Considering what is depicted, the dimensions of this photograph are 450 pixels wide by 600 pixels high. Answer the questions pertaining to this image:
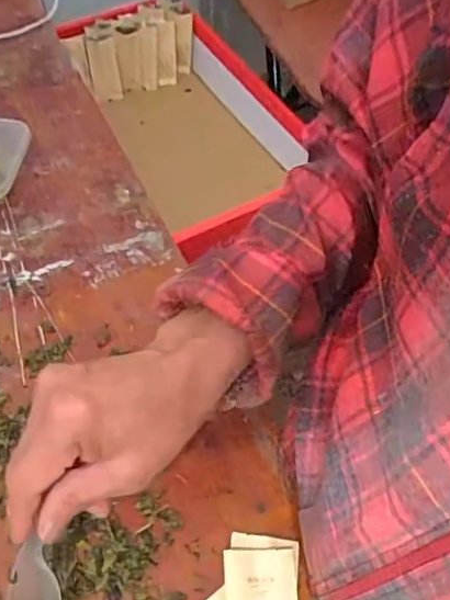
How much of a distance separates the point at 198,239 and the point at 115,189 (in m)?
0.214

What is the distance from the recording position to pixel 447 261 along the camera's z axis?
26.9 cm

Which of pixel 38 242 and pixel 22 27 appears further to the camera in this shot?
pixel 22 27

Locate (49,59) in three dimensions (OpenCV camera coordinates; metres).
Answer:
(-0.210, -0.285, 0.751)

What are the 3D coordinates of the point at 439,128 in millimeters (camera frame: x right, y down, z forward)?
(88, -69, 262)

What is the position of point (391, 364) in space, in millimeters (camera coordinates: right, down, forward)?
(86, 34, 318)

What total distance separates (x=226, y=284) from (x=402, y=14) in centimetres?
16.7

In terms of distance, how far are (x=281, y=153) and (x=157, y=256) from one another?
2.989 feet

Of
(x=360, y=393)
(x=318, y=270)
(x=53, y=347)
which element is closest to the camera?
(x=360, y=393)

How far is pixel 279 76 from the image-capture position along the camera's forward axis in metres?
1.217

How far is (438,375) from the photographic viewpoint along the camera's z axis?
0.277 meters

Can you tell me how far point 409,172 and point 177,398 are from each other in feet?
0.524

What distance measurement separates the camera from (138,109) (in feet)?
3.839

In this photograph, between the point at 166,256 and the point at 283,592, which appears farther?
the point at 166,256

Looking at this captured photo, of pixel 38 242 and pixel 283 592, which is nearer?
pixel 283 592

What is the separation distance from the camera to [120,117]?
1.179 metres

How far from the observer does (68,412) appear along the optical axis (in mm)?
292

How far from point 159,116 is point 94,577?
96.2cm

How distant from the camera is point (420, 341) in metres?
0.292

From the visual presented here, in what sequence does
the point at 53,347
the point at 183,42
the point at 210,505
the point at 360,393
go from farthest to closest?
1. the point at 183,42
2. the point at 53,347
3. the point at 210,505
4. the point at 360,393

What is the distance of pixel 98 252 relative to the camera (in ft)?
1.969

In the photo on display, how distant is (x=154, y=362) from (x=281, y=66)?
1.000 metres

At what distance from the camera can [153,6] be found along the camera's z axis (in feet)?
3.578
